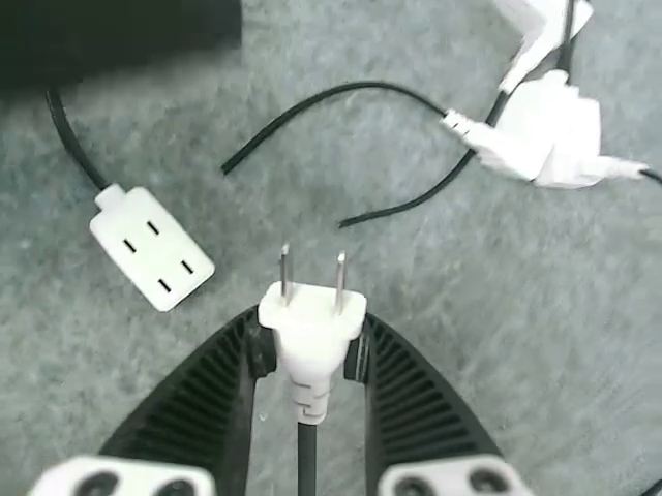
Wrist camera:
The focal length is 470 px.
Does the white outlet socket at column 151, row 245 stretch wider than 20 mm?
yep

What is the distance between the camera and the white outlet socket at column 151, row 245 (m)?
0.210 m

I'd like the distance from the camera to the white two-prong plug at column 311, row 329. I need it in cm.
12.2 cm

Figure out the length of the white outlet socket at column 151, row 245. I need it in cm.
5.8 cm

